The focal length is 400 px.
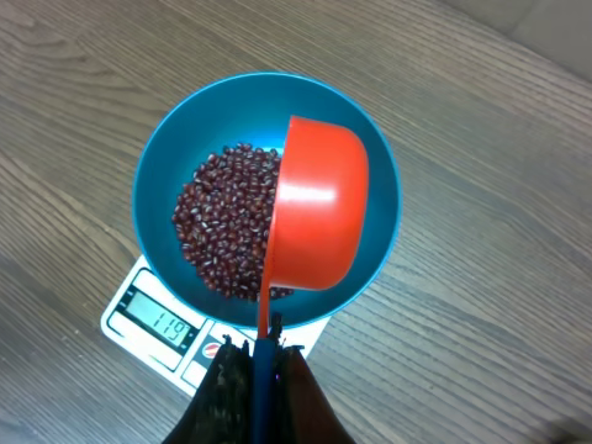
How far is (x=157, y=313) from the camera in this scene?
31.0 cm

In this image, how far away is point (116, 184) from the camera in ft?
1.145

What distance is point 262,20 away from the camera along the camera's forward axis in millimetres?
396

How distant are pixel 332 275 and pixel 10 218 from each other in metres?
0.332

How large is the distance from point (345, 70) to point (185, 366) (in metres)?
0.301

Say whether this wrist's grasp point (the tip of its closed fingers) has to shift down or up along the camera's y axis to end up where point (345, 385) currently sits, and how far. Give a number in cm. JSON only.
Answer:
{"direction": "down", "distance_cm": 9.6}

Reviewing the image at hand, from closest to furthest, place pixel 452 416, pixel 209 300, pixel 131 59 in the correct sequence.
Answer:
pixel 209 300 → pixel 452 416 → pixel 131 59

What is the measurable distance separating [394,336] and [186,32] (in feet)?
1.124

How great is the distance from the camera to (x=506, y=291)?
0.346 m

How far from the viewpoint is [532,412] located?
1.065ft

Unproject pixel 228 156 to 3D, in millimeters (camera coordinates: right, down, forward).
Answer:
(-53, -52, 311)

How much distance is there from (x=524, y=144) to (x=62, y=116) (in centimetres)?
43.1

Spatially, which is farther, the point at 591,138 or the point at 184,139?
the point at 591,138

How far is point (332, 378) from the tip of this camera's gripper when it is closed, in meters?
0.247

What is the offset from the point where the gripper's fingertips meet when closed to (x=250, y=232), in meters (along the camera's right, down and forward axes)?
(-0.027, -0.027, 0.192)

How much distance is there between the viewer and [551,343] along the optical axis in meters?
0.338

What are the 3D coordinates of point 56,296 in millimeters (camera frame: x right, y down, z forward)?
(-202, 63, 324)

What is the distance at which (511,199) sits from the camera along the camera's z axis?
14.38 inches

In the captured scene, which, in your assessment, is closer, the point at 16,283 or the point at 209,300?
the point at 209,300

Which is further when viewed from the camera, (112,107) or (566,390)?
(112,107)

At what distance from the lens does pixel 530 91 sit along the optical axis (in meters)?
0.391

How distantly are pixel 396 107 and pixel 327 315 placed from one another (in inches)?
9.05

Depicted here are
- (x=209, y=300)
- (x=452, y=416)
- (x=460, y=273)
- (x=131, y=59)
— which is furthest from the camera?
(x=131, y=59)

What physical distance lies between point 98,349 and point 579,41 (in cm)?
50.2

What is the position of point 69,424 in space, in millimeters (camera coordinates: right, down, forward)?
(-179, 160, 303)

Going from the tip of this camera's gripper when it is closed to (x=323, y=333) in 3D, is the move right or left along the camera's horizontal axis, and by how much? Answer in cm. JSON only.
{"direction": "right", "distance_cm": 2.8}

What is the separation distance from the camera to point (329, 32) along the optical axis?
0.396 metres
